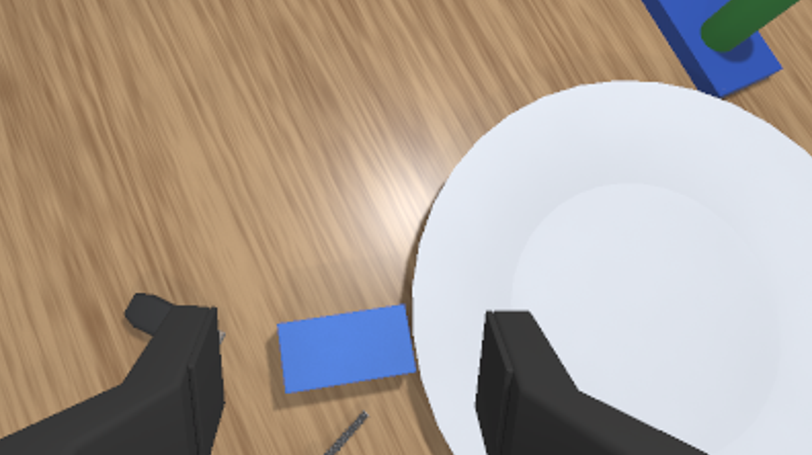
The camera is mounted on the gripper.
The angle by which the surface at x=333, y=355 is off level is 0°.
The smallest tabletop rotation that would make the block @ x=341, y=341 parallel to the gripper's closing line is 10°.
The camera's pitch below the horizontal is 76°.
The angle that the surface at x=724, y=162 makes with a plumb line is 74°.
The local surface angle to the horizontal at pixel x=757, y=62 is 0°.
